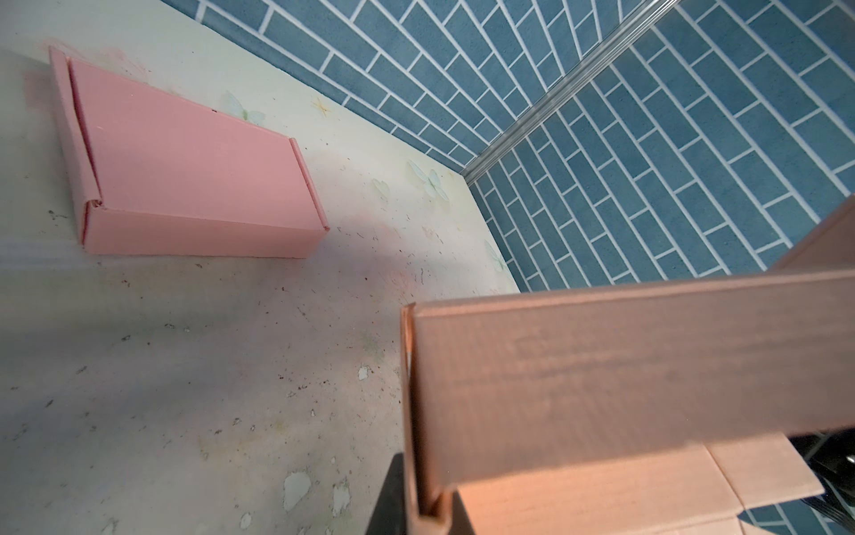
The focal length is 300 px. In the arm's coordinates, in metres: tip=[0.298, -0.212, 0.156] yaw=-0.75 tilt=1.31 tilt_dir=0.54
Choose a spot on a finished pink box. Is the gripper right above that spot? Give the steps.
Finished pink box: at (188, 181)
Going straight down, the gripper lands at: (231, 520)
Gap right in the picture ≈ -0.105 m
Gap up in the picture ≈ 0.162 m
Picture right, in the arm's axes = (cos(yaw), sin(yaw)) = (cos(-0.75), sin(-0.75)) = (0.732, -0.682)
Picture up, in the arm's axes = (-sin(yaw), cos(yaw)) = (0.682, 0.732)
Move = gap right * picture right + gap up * picture up = -0.105 * (0.732, -0.682) + 0.162 * (0.682, 0.732) = (0.034, 0.190) m
New position = tip + move = (0.298, -0.212) + (0.034, 0.190) = (0.332, -0.022) m
Distance to move = sqrt(0.034^2 + 0.190^2) = 0.193 m
Lined up (within 0.02 m)? 0.193 >= 0.02, so no
